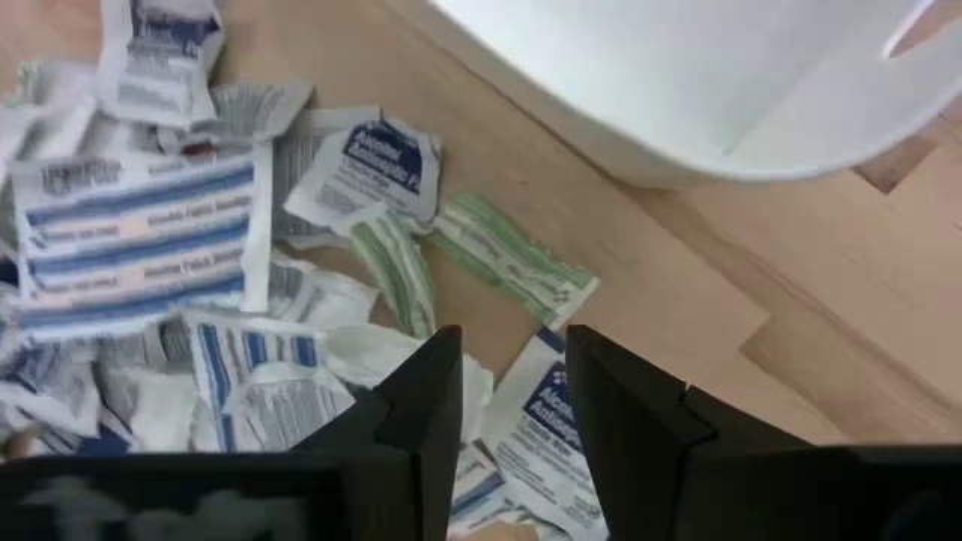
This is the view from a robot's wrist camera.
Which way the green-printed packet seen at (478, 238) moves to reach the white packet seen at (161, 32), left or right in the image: left.
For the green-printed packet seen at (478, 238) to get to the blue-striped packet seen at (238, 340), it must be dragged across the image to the left.
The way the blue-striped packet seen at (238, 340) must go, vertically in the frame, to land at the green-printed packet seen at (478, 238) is up.
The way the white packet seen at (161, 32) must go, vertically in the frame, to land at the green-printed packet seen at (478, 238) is down.
